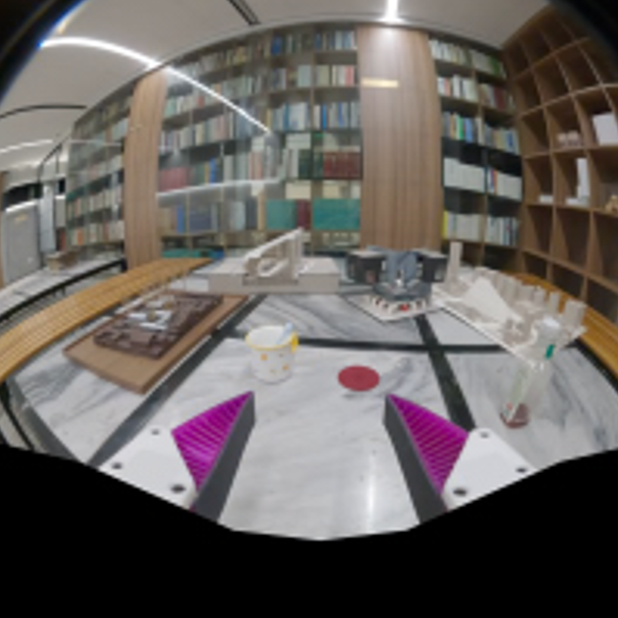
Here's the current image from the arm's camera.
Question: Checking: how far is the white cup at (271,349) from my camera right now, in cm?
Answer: Approximately 52.8 centimeters.

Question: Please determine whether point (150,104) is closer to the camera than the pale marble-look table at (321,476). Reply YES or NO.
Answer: NO.

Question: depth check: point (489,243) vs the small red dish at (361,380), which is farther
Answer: Point (489,243).

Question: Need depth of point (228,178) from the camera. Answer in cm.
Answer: Approximately 240.3 centimeters.

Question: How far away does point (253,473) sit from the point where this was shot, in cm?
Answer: Approximately 34.5 centimeters.

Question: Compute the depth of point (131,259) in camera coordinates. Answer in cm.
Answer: Approximately 292.8 centimeters.

